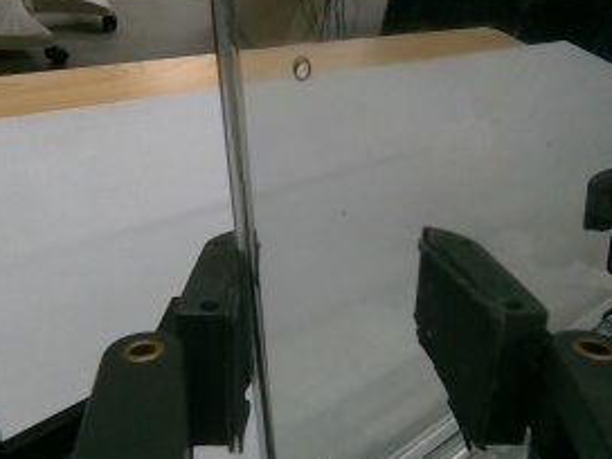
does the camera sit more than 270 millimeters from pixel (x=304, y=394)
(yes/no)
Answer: no
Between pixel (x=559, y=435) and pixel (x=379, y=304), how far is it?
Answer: 53 millimeters or so.
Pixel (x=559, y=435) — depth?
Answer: I'd estimate 68 millimeters.
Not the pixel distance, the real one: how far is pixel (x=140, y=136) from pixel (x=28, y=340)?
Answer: ~154 millimeters
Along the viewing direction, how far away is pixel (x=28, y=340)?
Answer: 188 millimeters or so.
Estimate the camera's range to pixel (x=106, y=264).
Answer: Approximately 224 millimeters.
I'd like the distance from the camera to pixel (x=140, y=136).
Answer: The depth is 303 millimeters.
